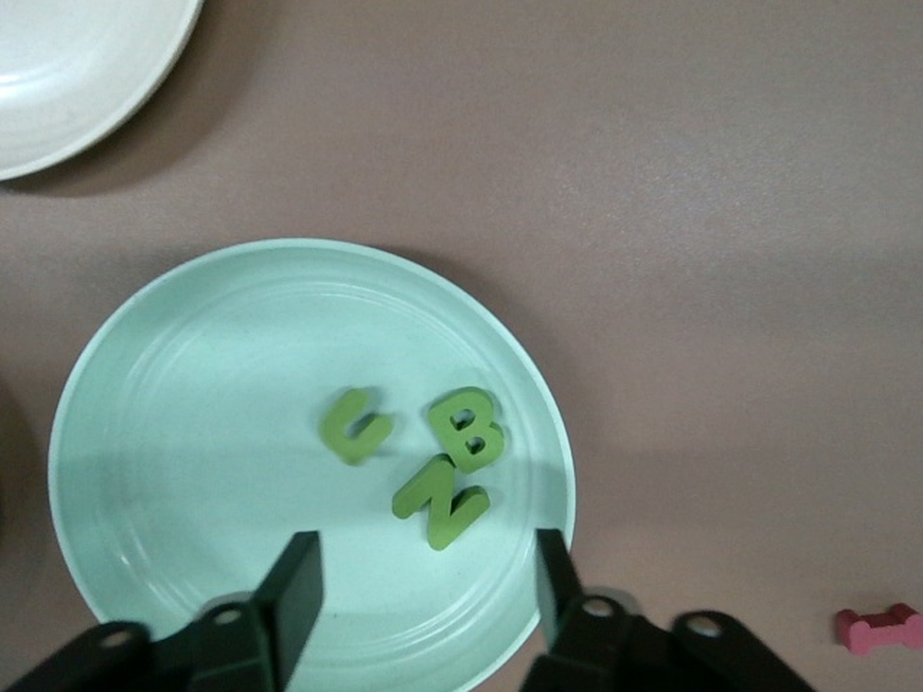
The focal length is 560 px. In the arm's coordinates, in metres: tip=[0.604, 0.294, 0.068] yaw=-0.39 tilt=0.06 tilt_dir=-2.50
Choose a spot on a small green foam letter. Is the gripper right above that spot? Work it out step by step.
Small green foam letter: at (351, 433)
Where the gripper would land: (440, 471)
Error right in the picture ≈ -0.037 m
Error up in the picture ≈ 0.014 m
Picture right, in the arm's axes = (cos(yaw), sin(yaw)) = (cos(-0.39), sin(-0.39)) = (0.925, -0.380)
Picture up, in the arm's axes = (-sin(yaw), cos(yaw)) = (0.380, 0.925)
Move = error right · picture right + error up · picture up = -0.037 · (0.925, -0.380) + 0.014 · (0.380, 0.925) = (-0.029, 0.027) m
Target = tip + move = (0.604, 0.294) + (-0.029, 0.027) = (0.575, 0.321) m
Length of the move = √((-0.029)² + 0.027²) = 0.040 m
Lined up (within 0.02 m)? 0.040 ≥ 0.02, so no
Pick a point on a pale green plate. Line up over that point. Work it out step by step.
Pale green plate: at (191, 457)
Where the gripper would land: (440, 471)
Error right in the picture ≈ -0.105 m
Error up in the picture ≈ 0.003 m
Picture right, in the arm's axes = (cos(yaw), sin(yaw)) = (cos(-0.39), sin(-0.39)) = (0.925, -0.380)
Picture up, in the arm's axes = (-sin(yaw), cos(yaw)) = (0.380, 0.925)
Move = error right · picture right + error up · picture up = -0.105 · (0.925, -0.380) + 0.003 · (0.380, 0.925) = (-0.096, 0.043) m
Target = tip + move = (0.604, 0.294) + (-0.096, 0.043) = (0.508, 0.337) m
Length of the move = √((-0.096)² + 0.043²) = 0.105 m
Lined up already (within 0.02 m)? 0.105 ≥ 0.02, so no
